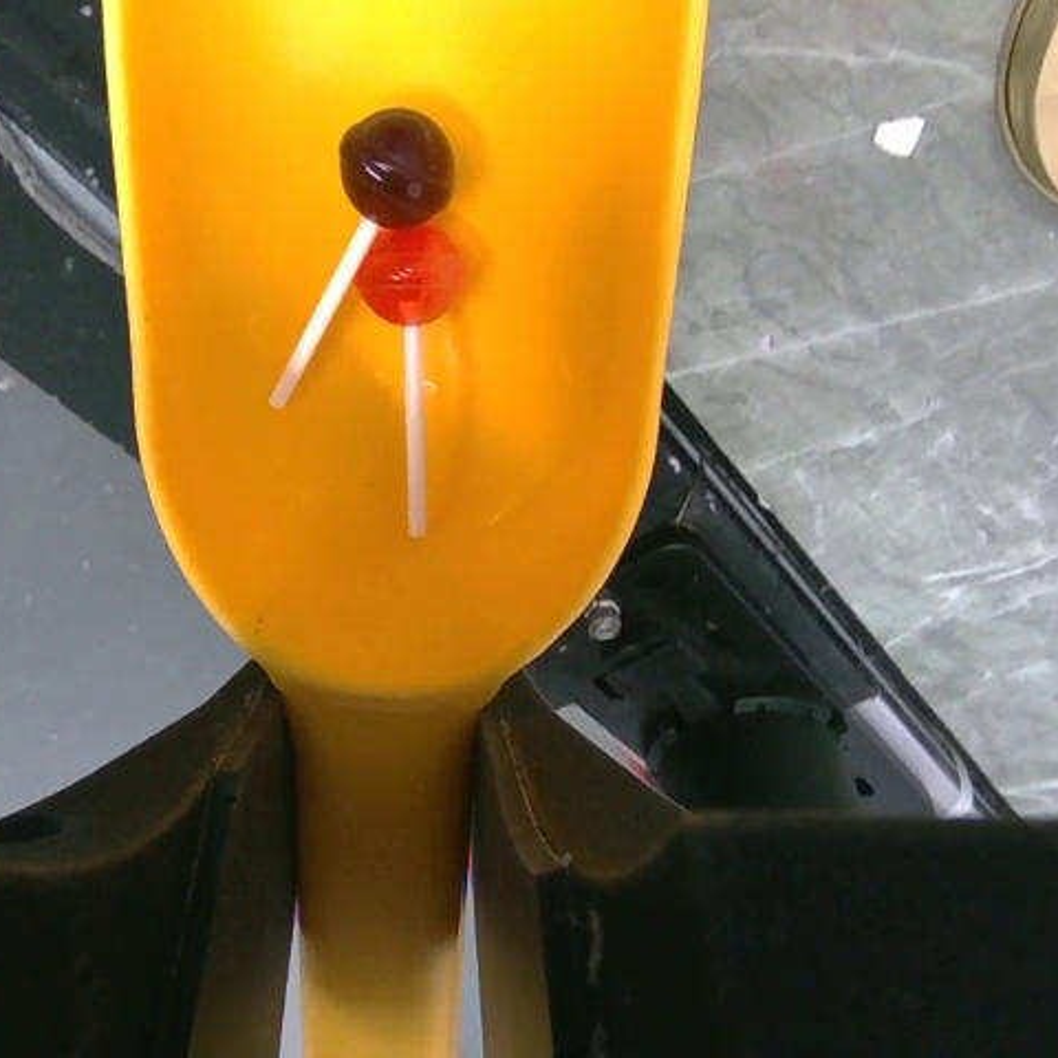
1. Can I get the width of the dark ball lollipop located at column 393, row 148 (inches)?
0.5 in
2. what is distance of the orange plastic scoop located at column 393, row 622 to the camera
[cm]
10.9 cm
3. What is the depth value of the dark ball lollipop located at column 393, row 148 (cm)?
9.8 cm
